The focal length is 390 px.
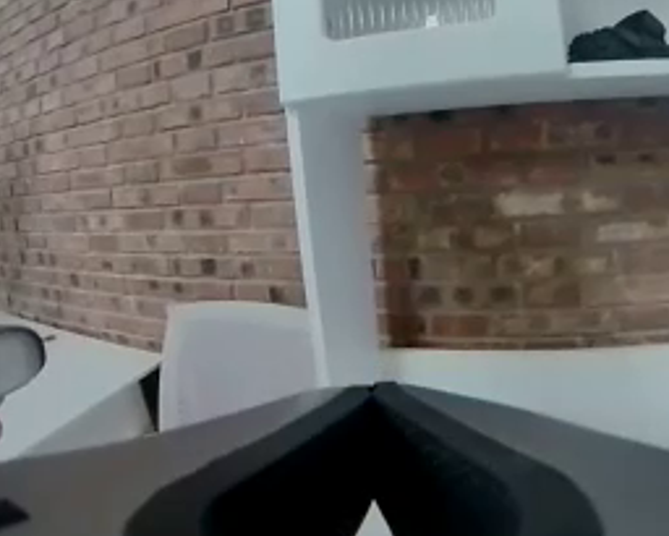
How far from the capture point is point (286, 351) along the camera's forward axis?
822 millimetres

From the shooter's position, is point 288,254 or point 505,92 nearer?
point 505,92

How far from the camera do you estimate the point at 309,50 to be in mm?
376

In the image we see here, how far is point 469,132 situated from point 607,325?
455 millimetres

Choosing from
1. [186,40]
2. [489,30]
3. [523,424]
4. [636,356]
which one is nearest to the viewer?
[523,424]

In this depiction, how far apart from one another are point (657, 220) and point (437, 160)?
420 millimetres

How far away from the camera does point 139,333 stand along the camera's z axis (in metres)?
1.080

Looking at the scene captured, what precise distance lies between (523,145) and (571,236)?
0.187 meters

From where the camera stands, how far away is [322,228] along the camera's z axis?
0.491 m

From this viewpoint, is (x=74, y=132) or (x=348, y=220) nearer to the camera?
(x=348, y=220)

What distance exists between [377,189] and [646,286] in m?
0.544

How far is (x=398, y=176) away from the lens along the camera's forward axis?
2.313ft

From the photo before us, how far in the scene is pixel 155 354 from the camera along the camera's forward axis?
1.053 metres

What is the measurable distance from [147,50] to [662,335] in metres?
1.277

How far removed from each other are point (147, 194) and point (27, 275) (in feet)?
2.389

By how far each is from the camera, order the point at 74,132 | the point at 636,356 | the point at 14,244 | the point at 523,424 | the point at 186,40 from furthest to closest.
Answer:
1. the point at 14,244
2. the point at 74,132
3. the point at 186,40
4. the point at 636,356
5. the point at 523,424

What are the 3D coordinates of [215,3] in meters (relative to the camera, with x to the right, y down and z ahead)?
(-0.269, -0.555, 0.719)

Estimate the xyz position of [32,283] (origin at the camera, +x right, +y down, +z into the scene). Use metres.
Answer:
(-1.053, 0.089, 1.235)

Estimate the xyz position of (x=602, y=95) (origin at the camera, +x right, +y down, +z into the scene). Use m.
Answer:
(0.385, -0.237, 0.455)

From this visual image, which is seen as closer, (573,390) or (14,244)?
(573,390)

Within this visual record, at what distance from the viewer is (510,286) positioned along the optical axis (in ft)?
2.295

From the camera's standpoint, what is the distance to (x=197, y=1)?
73.0 cm

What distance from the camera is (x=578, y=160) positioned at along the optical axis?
589 mm
